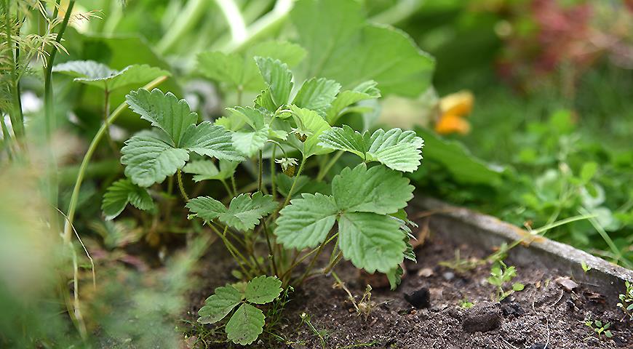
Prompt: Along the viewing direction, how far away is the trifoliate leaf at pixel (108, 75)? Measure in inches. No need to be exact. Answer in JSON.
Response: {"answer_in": 24}

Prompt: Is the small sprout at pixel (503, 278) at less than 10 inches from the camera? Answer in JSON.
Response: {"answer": false}

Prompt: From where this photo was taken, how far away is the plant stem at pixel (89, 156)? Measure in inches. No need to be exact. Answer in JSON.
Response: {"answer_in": 25}

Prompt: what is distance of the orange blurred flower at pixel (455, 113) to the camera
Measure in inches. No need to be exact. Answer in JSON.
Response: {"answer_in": 35}

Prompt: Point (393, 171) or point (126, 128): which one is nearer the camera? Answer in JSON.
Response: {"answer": "point (393, 171)"}

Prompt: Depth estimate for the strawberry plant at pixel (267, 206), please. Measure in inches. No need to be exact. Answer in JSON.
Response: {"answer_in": 22}

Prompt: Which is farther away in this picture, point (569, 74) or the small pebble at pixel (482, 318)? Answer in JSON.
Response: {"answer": "point (569, 74)"}

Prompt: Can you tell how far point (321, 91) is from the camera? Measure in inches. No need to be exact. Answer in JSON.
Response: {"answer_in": 23}

